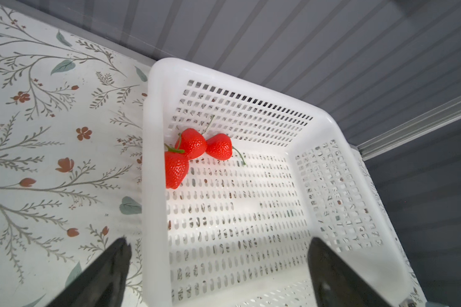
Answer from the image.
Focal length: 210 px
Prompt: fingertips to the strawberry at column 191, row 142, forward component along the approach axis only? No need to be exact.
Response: Approximately 7 in.

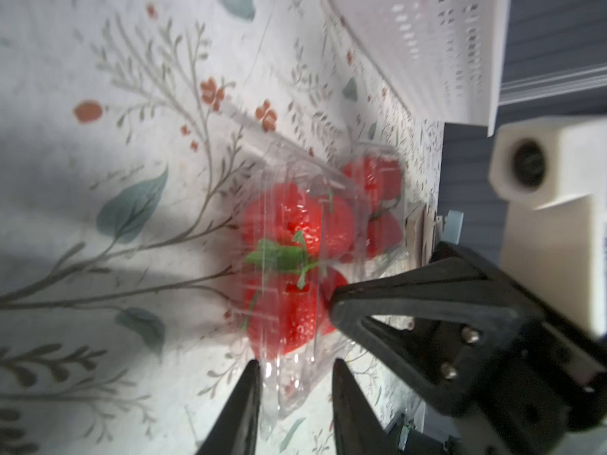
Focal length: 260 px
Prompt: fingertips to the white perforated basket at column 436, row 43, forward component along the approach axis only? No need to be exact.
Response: Approximately 7 in.

